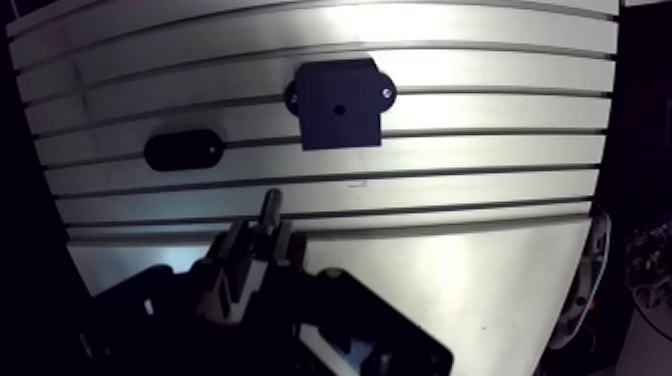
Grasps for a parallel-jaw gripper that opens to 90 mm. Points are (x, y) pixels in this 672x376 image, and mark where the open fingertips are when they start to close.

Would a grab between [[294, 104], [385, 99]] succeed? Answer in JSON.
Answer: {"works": true}

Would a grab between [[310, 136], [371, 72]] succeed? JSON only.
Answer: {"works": false, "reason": "too_narrow"}

